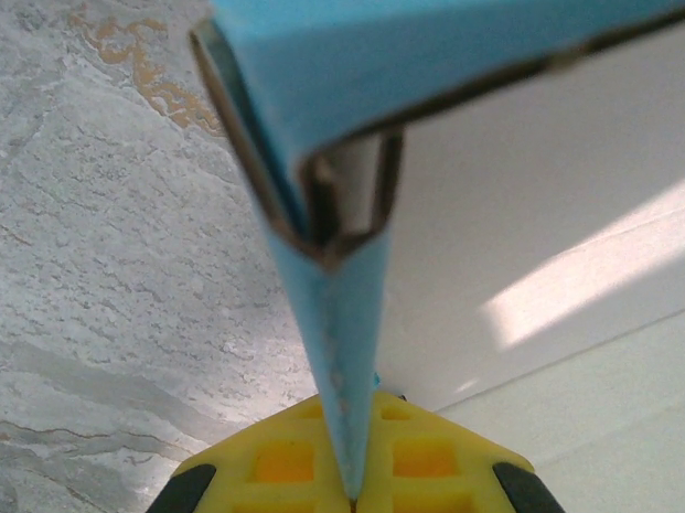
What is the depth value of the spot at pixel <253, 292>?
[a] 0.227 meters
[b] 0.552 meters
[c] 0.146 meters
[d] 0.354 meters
[c] 0.146 meters
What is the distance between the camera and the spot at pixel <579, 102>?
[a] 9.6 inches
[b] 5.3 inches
[b] 5.3 inches
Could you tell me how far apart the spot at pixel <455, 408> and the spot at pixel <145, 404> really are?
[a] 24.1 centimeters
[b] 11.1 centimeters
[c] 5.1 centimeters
[b] 11.1 centimeters
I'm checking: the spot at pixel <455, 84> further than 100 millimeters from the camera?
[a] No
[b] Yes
[b] Yes
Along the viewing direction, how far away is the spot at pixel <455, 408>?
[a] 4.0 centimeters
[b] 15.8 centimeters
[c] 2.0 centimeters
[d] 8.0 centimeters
[b] 15.8 centimeters
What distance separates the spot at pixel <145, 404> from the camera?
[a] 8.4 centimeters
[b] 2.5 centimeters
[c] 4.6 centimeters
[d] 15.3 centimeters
[d] 15.3 centimeters
